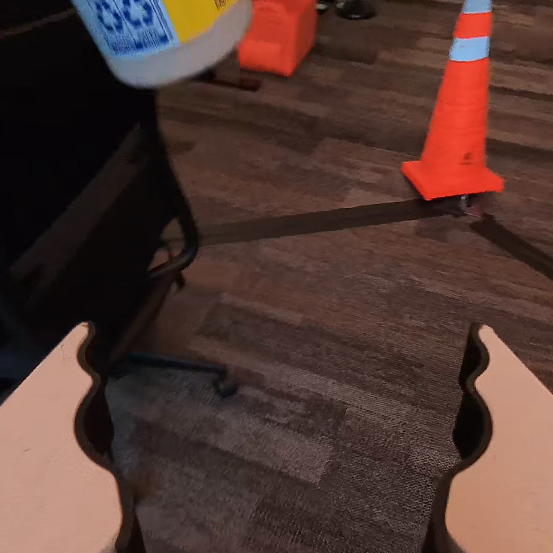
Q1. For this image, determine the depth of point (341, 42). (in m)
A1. 2.964 m from the camera.

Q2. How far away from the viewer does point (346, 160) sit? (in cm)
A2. Roughly 213.7 cm from the viewpoint.

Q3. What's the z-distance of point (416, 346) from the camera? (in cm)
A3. Roughly 141.5 cm.

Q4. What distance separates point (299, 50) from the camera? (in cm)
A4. Somewhere near 269.3 cm.

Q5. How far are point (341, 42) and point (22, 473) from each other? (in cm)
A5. ~318.6 cm

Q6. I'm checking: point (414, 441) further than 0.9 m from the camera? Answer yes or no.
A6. Yes.

